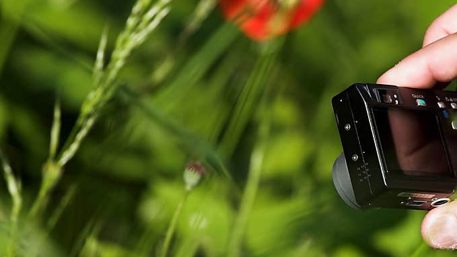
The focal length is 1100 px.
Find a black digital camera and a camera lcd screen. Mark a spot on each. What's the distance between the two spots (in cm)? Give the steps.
Black digital camera: pixel (417, 146), depth: about 55.5 cm
Camera lcd screen: pixel (411, 142), depth: about 55.4 cm
Gap in the image plane: about 0.4 cm
Depth gap = 55.5 - 55.4 = 0.1 cm
Total distance = sqrt(gap in the image plane^2 + depth gap^2) = sqrt(0.4^2 + 0.1^2) = 0.4 cm
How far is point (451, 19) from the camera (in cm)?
64.1
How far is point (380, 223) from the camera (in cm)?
65.8
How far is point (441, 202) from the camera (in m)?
0.555
